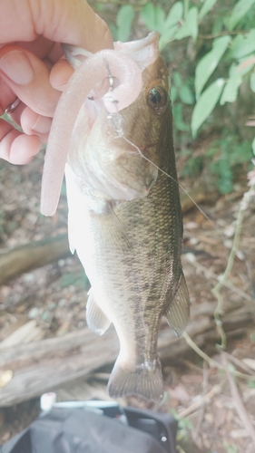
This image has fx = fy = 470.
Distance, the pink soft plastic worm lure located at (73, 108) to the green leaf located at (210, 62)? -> 8.7 in
